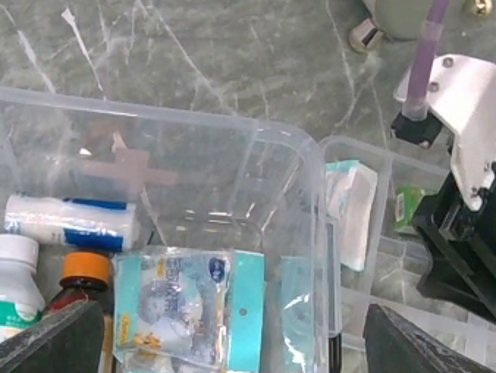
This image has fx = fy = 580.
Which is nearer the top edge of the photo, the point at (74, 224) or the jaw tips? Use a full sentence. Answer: The point at (74, 224) is nearer the top of the photo than the jaw tips.
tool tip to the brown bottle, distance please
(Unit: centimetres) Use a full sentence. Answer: The gap between the jaw tips and the brown bottle is about 22.6 centimeters.
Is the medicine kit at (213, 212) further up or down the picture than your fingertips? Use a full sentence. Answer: The medicine kit at (213, 212) is further up in the picture.
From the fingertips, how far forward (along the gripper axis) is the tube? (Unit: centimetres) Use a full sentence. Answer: Only counting the approach direction, the tube is forward of the fingertip plane by 16.6 centimeters.
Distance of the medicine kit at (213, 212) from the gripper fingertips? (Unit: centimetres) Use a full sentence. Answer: The medicine kit at (213, 212) lies roughly 25.2 centimeters from the fingertips.
